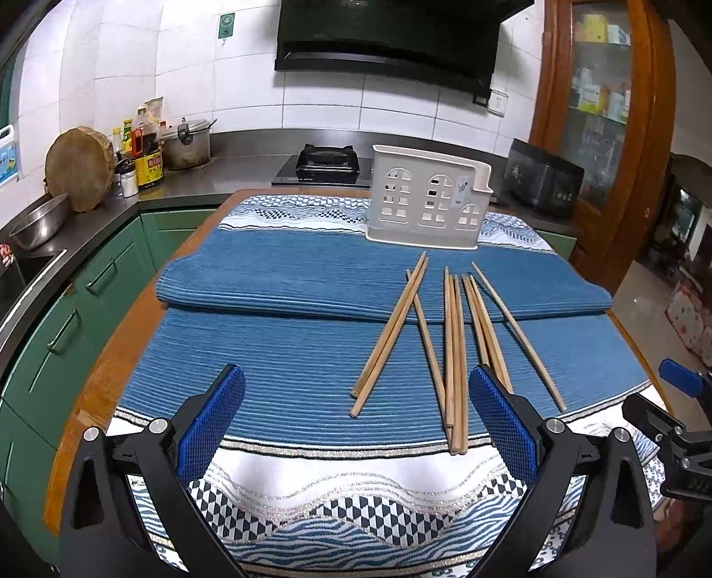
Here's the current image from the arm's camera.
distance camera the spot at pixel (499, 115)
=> Estimated at 98.4 cm.
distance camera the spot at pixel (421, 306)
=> Estimated at 31.2 cm.
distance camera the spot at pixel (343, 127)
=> Estimated at 102.8 cm.
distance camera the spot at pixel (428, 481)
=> Estimated at 16.4 cm.
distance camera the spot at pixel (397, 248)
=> Estimated at 41.6 cm.
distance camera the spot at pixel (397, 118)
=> Estimated at 101.1 cm.
